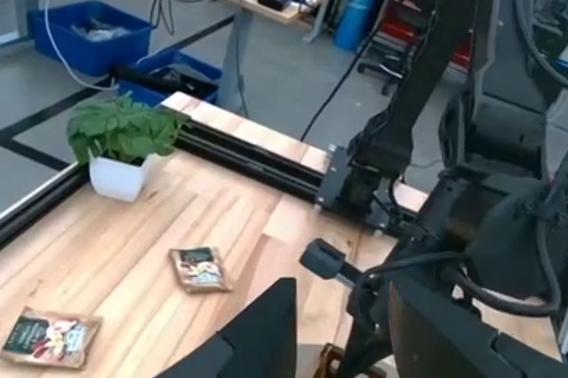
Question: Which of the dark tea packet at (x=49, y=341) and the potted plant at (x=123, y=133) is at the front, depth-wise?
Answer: The dark tea packet

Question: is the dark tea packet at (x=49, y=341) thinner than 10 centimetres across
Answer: Yes

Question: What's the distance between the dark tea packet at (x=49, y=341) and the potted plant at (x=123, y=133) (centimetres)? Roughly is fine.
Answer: 25 centimetres

